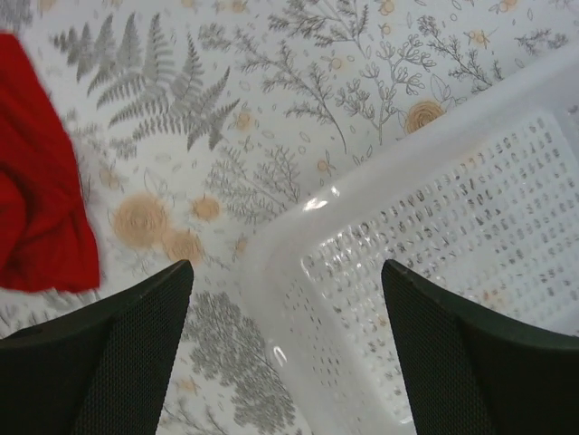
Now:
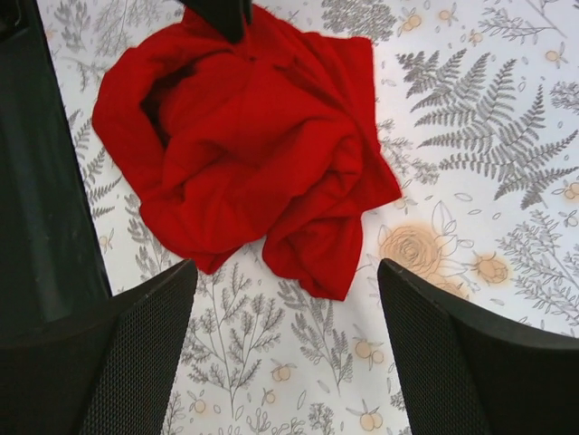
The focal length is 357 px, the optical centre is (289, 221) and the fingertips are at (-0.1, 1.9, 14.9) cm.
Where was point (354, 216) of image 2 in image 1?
[64, 220]
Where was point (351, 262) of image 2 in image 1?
[90, 254]
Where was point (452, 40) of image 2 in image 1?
[96, 7]
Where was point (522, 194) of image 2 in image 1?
[207, 137]
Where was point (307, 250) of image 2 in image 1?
[39, 265]
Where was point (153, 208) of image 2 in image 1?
out of view
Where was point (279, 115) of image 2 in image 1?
out of view
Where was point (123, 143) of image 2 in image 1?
out of view
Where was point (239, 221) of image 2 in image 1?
out of view
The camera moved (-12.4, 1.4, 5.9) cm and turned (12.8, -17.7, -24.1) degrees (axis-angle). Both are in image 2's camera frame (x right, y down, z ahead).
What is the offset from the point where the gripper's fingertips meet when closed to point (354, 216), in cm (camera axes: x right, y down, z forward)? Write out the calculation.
Same point in image 1: (64, 220)
Lens distortion: small
Corrected for the turn = (64, 220) rotated by (-12.8, 17.7, 24.1) degrees = (196, 234)
Parallax in x = 196 − 354 = -158 px
Pixels from centre = 196 − 289 = -93 px
Depth = (focal length × move right − pixels from centre × move ahead) / parallax = (357 × (-12.4) − (-93) × 5.9) / (-158) = (-4426.8 − (-548.7)) / (-158) = -3878.1 / (-158) = 24.5 cm
Right of the camera = (x − centre x) × depth / focal length = (354 − 289) × 24.5 / 357 = 4.5 cm
Down from the camera = (y − centre y) × depth / focal length = (216 − 221) × 24.5 / 357 = -0.3 cm
Offset = (right, down, depth) − fingertips = (4.5, -0.3, 24.5) − (-0.1, 1.9, 14.9) = (4.6, -2.2, 9.6) cm
Would closing now pinch that exact spot? no
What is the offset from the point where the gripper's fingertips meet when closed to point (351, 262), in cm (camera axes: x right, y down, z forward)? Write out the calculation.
Same point in image 1: (90, 254)
Lens distortion: small
Corrected for the turn = (90, 254) rotated by (-12.8, 17.7, 24.1) degrees = (200, 271)
Parallax in x = 200 − 351 = -151 px
Pixels from centre = 200 − 289 = -89 px
Depth = (focal length × move right − pixels from centre × move ahead) / parallax = (357 × (-12.4) − (-89) × 5.9) / (-151) = (-4426.8 − (-525.1)) / (-151) = -3901.7 / (-151) = 25.8 cm
Right of the camera = (x − centre x) × depth / focal length = (351 − 289) × 25.8 / 357 = 4.5 cm
Down from the camera = (y − centre y) × depth / focal length = (262 − 221) × 25.8 / 357 = 3.0 cm
Offset = (right, down, depth) − fingertips = (4.5, 3.0, 25.8) − (-0.1, 1.9, 14.9) = (4.6, 1.1, 10.9) cm
Would closing now pinch that exact spot? no
